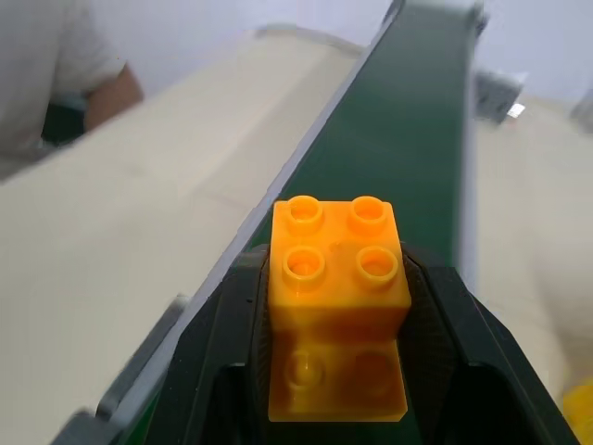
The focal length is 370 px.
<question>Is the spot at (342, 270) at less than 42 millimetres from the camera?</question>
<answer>No</answer>
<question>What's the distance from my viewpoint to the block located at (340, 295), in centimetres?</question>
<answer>About 7.8 centimetres</answer>
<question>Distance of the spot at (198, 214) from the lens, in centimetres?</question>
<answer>About 24.2 centimetres</answer>
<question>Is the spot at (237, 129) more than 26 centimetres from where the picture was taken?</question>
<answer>Yes</answer>
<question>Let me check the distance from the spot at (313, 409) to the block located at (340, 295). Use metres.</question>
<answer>About 0.027 metres</answer>
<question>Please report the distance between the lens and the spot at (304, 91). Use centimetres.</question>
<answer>About 41.0 centimetres</answer>
